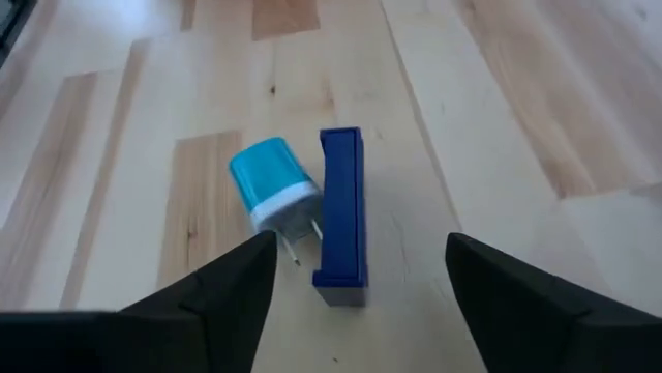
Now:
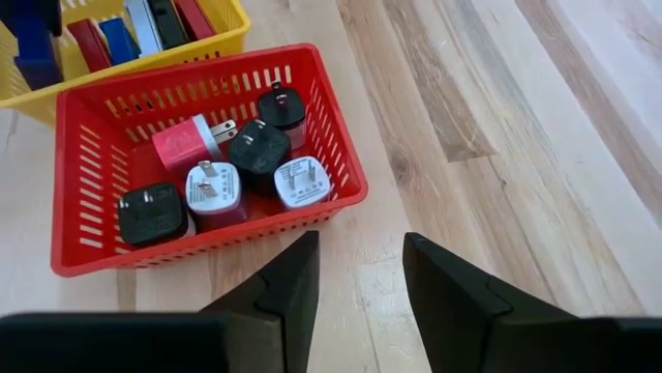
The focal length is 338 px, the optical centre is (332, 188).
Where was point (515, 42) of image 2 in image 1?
out of view
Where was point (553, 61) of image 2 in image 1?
out of view
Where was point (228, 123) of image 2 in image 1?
out of view
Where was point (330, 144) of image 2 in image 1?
out of view
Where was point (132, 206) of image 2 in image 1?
out of view
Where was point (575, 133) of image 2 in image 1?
out of view
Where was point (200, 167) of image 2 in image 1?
out of view
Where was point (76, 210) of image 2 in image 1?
out of view
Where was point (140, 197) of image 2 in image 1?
out of view
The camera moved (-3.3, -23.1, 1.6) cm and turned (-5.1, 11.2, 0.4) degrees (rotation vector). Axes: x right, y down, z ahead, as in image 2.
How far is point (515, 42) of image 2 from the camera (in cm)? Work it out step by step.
In image 1: out of view, so can't triangulate
Depth ~ 30.7 cm
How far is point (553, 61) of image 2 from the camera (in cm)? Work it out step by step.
In image 1: out of view, so can't triangulate
Depth ~ 30.0 cm
